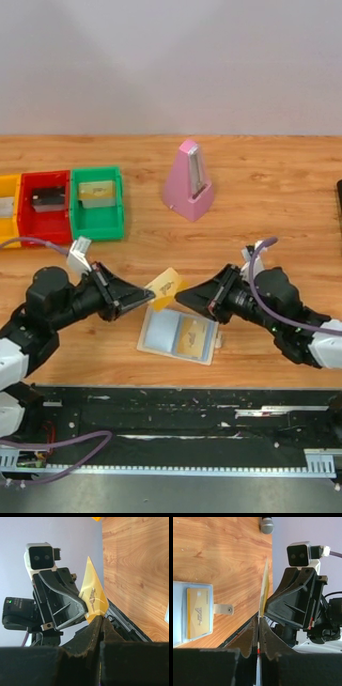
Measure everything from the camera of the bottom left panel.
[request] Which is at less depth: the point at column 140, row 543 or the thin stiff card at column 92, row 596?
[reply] thin stiff card at column 92, row 596
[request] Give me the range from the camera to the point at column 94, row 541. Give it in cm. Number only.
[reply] 67.1
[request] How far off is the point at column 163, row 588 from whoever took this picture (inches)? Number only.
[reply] 10.3
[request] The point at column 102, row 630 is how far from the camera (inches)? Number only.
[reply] 4.1
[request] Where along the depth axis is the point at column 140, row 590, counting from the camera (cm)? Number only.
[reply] 35.2
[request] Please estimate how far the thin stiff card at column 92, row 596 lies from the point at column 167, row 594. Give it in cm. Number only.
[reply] 17.1
